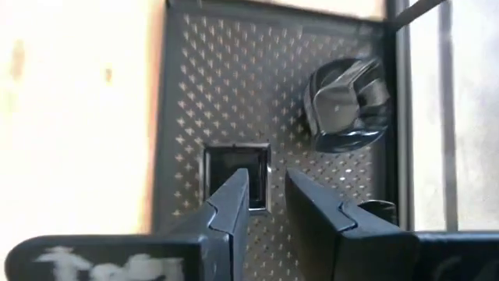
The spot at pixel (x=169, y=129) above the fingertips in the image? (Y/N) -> Y
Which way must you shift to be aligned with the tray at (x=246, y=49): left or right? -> left
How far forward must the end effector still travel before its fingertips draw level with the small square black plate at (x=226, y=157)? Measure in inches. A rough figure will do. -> 4 in
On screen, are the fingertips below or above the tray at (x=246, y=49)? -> below
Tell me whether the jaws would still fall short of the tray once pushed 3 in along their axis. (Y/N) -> Y
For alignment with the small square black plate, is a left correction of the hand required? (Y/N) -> Y
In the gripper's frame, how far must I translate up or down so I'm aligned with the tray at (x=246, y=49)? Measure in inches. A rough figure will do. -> 2 in up
